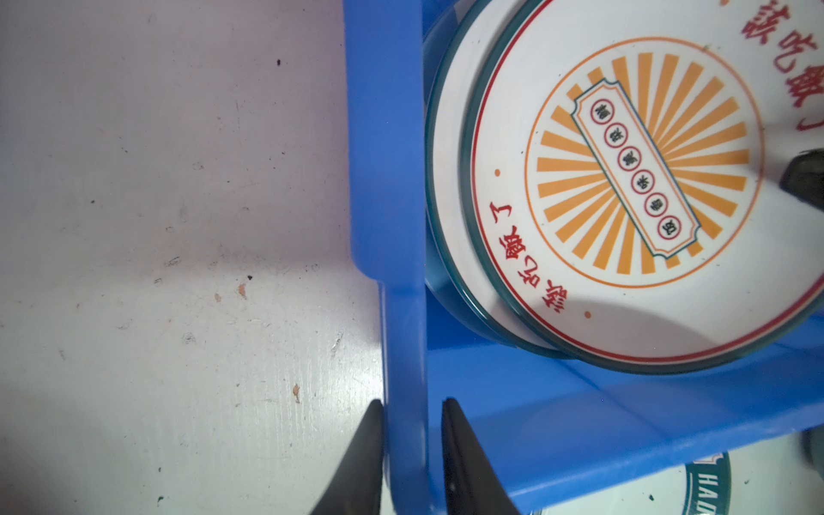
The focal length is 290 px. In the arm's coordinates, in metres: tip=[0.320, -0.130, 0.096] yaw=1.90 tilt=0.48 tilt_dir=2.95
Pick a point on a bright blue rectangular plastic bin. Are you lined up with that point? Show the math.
Bright blue rectangular plastic bin: pixel (387, 179)
Spot straight below the gripper: (411, 419)
Offset right in the image ≈ -0.010 m
Offset up in the image ≈ 0.070 m
Image right, in the arm's axes = (cos(yaw), sin(yaw)) = (cos(1.90), sin(1.90)) = (-0.323, 0.946)
Image up, in the arm's axes = (-sin(yaw), cos(yaw)) = (-0.946, -0.323)
Move = offset right × image right + offset up × image up = -0.010 × (-0.323, 0.946) + 0.070 × (-0.946, -0.323) = (-0.063, -0.032) m
New position = tip + move = (0.320, -0.130) + (-0.063, -0.032) = (0.257, -0.162) m
Length of the move = √((-0.063)² + (-0.032)²) = 0.071 m
Lined up (within 0.02 m)? 0.071 ≥ 0.02, so no
